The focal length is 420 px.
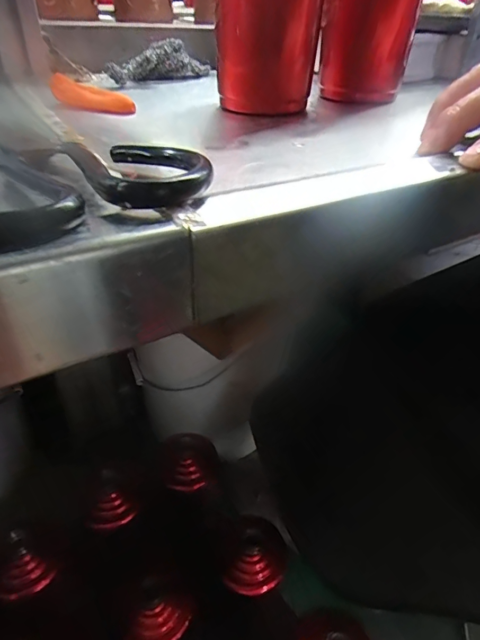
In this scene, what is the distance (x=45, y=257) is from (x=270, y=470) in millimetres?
699

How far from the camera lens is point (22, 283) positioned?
0.408ft

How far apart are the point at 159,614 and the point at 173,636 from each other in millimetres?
23

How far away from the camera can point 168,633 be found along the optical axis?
15.94 inches

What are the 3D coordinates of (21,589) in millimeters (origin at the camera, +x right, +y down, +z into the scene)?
(-221, 273, 427)

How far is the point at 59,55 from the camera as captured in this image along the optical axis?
431 mm

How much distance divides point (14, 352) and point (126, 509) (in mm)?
419

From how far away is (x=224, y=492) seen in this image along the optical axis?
2.031ft

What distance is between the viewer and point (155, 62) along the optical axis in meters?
0.43

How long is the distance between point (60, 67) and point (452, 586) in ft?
2.19

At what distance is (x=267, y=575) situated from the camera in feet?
1.46

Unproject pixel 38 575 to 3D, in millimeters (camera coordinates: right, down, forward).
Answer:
(-208, 265, 438)

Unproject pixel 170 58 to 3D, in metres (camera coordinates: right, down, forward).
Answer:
(-0.074, -0.277, 0.447)

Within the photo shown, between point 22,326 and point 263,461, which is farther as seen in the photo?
point 263,461

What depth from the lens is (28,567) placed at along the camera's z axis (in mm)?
436

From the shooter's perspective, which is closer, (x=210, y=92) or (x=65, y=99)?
(x=65, y=99)

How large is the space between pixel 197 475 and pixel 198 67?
1.584ft

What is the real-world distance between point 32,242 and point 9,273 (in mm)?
13

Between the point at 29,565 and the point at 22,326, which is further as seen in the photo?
the point at 29,565

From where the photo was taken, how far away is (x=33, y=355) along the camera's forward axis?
13.8 centimetres

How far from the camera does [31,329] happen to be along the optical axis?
133 millimetres

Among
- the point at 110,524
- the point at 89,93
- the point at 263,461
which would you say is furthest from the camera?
the point at 263,461

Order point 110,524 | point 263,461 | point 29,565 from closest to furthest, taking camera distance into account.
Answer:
point 29,565
point 110,524
point 263,461
